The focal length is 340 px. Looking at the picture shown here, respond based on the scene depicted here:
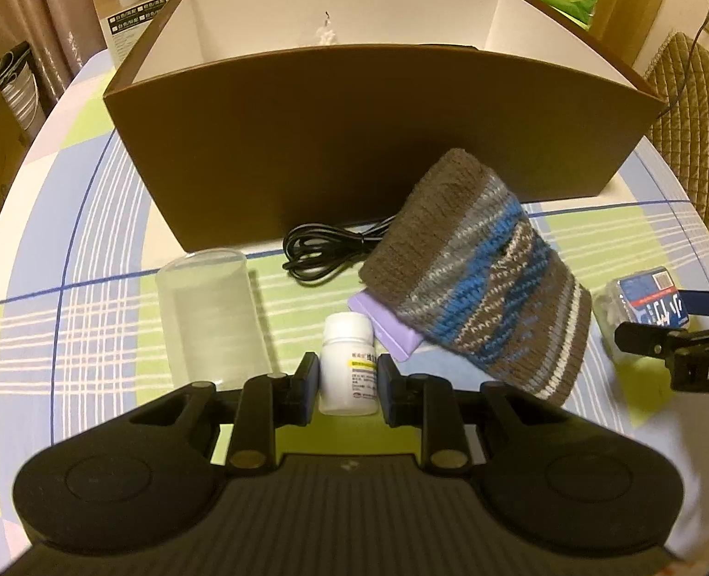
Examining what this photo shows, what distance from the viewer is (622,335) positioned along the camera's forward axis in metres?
0.155

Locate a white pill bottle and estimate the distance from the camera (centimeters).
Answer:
[350,364], 14.3 centimeters

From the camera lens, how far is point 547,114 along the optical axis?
150mm

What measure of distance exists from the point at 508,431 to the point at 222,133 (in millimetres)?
144

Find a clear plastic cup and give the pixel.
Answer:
[211,317]

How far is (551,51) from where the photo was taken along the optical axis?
9.24 inches

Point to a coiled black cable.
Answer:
[331,249]

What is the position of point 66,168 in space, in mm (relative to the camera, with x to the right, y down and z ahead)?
(-275, -112, 226)

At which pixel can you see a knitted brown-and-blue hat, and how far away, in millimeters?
(479,290), 164 millimeters

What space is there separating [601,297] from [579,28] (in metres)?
0.241

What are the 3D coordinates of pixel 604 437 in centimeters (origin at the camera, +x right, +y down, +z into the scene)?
(5.6, 3.4, 5.7)

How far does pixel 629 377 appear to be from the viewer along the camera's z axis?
175 mm

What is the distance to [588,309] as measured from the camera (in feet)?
0.611

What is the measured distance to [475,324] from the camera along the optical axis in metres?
0.163

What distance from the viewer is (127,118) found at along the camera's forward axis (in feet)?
0.330

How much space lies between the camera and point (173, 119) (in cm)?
11.0

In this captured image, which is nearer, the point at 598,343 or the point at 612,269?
the point at 598,343

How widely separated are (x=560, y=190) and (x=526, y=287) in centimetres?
11.5

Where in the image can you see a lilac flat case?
(386, 324)

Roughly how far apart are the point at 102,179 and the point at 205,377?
0.652 feet

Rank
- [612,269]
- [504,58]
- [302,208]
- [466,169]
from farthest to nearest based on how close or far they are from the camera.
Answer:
[612,269]
[302,208]
[466,169]
[504,58]

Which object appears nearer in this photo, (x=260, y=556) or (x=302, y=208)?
(x=260, y=556)

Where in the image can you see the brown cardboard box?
(359, 138)
